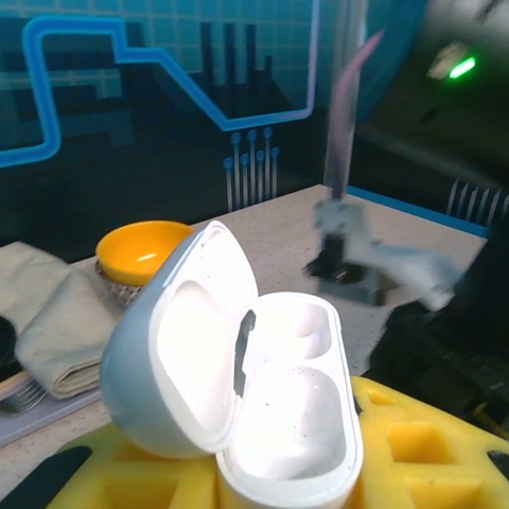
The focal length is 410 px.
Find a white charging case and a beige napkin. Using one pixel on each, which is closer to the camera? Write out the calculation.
White charging case: at (221, 370), depth ≈ 6.4 cm
Beige napkin: at (63, 320), depth ≈ 37.6 cm
Depths: 6.4 < 37.6
Answer: white charging case
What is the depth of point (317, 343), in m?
0.089
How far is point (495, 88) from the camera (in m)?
0.106
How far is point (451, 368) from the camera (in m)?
0.140
